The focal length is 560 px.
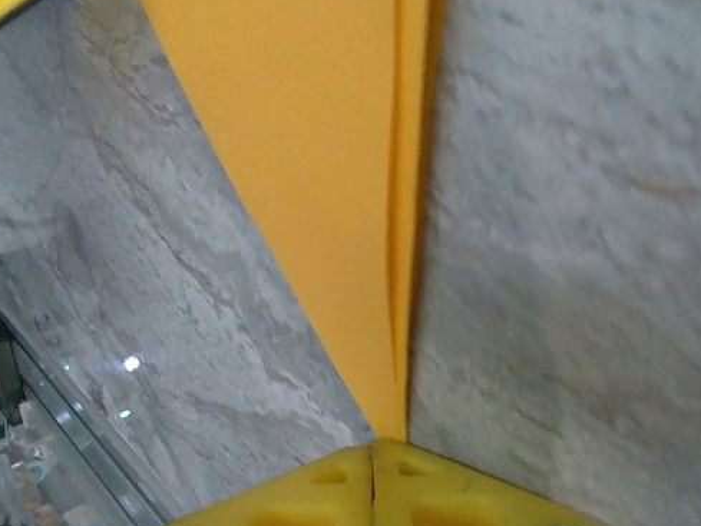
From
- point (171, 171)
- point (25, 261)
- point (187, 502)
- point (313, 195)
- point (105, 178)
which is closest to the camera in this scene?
point (313, 195)

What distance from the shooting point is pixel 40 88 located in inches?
6.27

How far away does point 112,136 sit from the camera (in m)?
0.134

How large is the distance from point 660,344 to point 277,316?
67mm

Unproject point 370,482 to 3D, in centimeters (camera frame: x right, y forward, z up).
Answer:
(0.3, 7.7, -3.0)

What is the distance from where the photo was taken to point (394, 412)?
0.087 meters

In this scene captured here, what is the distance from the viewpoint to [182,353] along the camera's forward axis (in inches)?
5.61

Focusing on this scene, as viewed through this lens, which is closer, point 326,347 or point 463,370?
point 463,370

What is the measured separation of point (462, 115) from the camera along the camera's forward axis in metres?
0.063

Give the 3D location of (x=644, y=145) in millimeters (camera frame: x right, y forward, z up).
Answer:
(27, 51, 11)

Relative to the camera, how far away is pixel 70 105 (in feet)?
0.481

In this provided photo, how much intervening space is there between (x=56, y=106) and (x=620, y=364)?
15.5cm

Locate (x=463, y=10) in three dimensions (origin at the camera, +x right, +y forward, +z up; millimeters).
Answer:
(12, 60, 27)

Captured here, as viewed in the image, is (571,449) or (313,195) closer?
(571,449)

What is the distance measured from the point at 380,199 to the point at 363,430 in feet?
0.138

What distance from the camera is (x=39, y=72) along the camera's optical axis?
15.6 centimetres

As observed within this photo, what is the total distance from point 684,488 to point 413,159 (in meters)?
0.048

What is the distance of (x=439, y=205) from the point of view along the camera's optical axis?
70 millimetres

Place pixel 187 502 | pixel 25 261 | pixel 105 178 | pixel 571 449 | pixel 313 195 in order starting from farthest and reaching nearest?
pixel 25 261 → pixel 187 502 → pixel 105 178 → pixel 313 195 → pixel 571 449

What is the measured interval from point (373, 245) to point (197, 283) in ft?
0.189

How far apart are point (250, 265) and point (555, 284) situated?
61mm

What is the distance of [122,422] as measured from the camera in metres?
0.201

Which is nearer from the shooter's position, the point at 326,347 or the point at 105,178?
the point at 326,347
